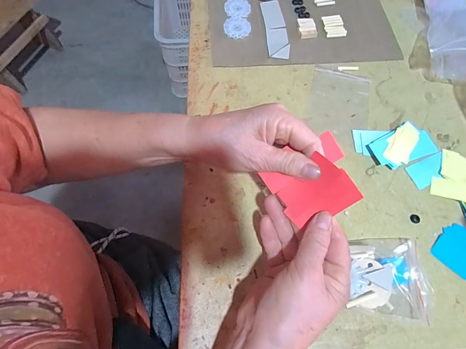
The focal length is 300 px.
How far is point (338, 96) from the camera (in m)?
0.40
